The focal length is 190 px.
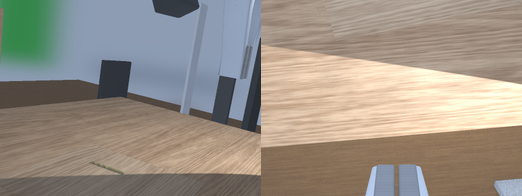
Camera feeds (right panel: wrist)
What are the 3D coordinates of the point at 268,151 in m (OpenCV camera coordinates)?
(-0.843, 0.370, 1.286)

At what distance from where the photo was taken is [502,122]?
1.133ft

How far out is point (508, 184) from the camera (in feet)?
4.692

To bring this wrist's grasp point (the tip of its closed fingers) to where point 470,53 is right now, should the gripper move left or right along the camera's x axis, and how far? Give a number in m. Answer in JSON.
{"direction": "right", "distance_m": 0.119}

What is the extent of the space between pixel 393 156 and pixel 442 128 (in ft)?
3.445

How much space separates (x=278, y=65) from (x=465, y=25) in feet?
0.935

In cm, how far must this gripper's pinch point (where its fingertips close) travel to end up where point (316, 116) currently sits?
26.9

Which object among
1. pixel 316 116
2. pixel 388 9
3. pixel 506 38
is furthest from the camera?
pixel 316 116

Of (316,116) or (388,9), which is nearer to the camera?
(388,9)

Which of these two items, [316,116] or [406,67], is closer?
[406,67]

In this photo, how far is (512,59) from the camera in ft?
0.961

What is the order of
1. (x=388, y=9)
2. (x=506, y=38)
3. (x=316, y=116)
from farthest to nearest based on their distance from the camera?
(x=316, y=116)
(x=506, y=38)
(x=388, y=9)

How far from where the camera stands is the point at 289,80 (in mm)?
298

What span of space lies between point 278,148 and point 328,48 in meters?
1.271

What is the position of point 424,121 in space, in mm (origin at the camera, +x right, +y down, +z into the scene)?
(61, 43, 340)

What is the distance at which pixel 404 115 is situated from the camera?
13.14 inches

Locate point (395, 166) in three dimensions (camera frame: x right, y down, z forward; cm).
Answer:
(2.8, 50.5, 137.7)

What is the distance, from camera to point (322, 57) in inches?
11.16

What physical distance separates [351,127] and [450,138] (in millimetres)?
1073

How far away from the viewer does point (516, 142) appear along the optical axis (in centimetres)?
130.1

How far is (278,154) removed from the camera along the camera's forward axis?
129.8 cm

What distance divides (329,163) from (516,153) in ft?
4.413

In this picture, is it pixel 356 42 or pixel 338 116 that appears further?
pixel 338 116

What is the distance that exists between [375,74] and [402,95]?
0.186ft

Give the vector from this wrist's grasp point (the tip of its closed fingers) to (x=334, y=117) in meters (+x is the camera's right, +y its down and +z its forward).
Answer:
(-0.103, -0.010, 0.234)

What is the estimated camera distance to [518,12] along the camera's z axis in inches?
10.33
